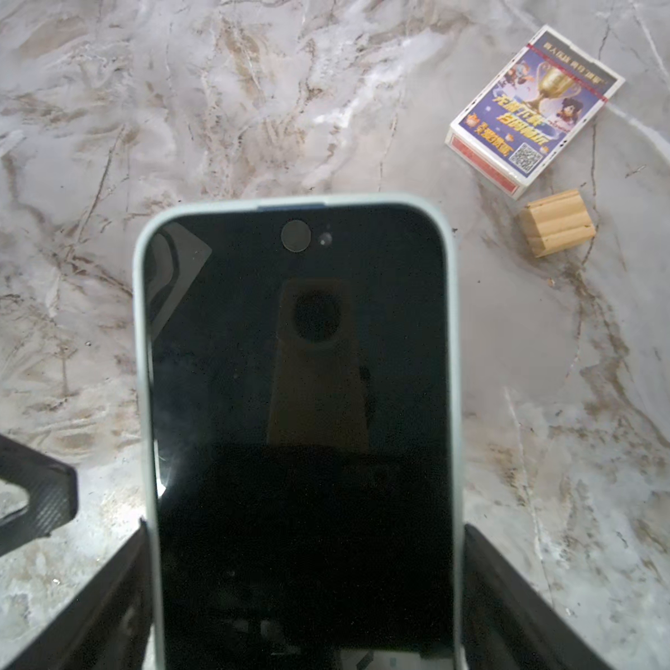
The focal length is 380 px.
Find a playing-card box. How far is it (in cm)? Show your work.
Pixel: (533, 110)
Edges: (496, 76), (568, 142)
Apparent size = √((568 - 496)² + (142 - 76)²) = 98 px
True size ≈ 5.9 cm
Distance from the camera = focal length × true size / apparent size = 380 × 5.9 / 98 = 22.9 cm
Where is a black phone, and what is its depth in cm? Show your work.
Pixel: (301, 406)
Edges: (145, 440), (458, 429)
Apparent size = √((458 - 145)² + (440 - 429)²) = 313 px
True size ≈ 7.2 cm
Distance from the camera = focal length × true size / apparent size = 380 × 7.2 / 313 = 8.7 cm
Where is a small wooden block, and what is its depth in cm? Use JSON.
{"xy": [555, 223], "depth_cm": 22.1}
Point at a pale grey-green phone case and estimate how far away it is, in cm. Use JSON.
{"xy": [143, 347], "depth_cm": 8.6}
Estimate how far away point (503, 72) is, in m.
0.237
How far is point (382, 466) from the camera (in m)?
0.087
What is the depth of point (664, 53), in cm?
24.7
